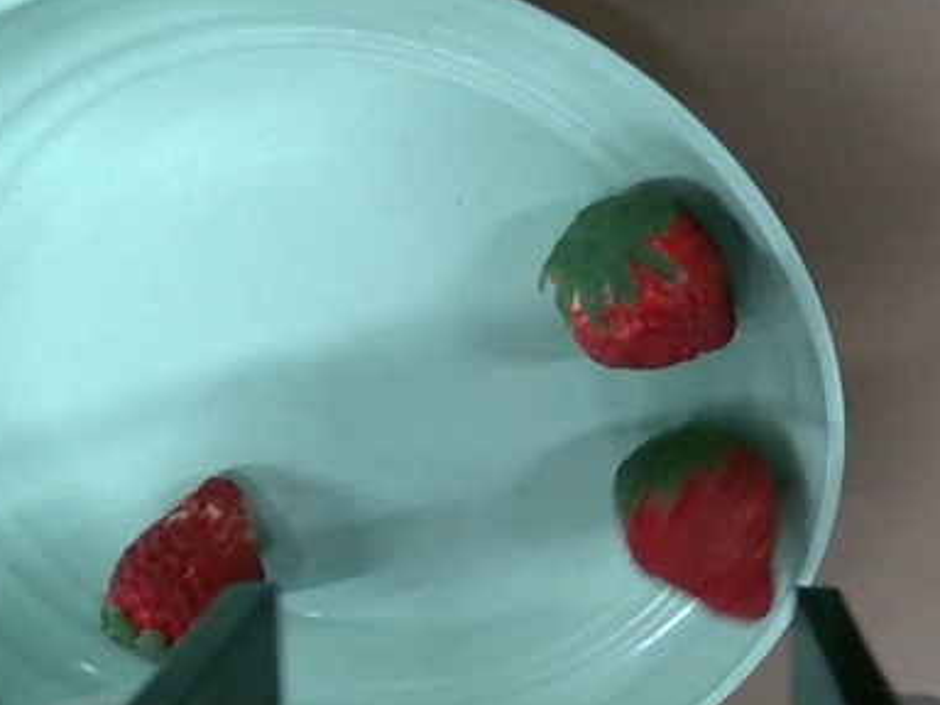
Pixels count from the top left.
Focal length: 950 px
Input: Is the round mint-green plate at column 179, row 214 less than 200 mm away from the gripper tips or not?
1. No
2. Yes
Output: 2
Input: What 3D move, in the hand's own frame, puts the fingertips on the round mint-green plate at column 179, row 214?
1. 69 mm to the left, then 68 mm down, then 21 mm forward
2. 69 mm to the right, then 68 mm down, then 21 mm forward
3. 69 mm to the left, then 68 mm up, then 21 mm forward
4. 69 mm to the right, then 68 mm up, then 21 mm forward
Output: 3
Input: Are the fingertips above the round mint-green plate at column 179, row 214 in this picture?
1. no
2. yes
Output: 1
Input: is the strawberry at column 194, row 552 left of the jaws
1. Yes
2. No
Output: 1
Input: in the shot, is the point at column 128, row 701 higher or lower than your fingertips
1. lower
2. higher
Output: 1
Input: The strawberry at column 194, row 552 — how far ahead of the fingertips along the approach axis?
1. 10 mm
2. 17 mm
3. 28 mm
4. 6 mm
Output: 3
